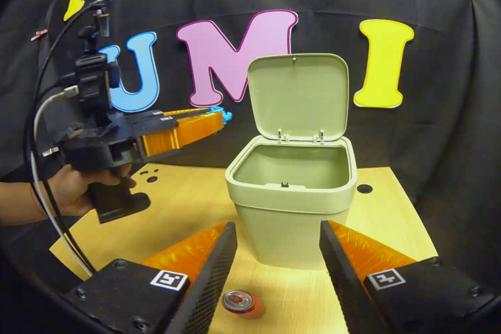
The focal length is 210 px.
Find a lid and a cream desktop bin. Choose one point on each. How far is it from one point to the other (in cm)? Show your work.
Lid: pixel (298, 81), depth ≈ 37.6 cm
Cream desktop bin: pixel (292, 177), depth ≈ 50.3 cm
Offset across the image ≈ 22.3 cm
Depth offset = 50.3 - 37.6 = 12.7 cm
Distance = √(offset across the image² + depth offset²) = √(22.3² + 12.7²) = 25.7 cm
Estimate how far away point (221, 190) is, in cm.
70.2
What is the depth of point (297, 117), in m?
0.416
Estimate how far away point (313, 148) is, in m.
0.433
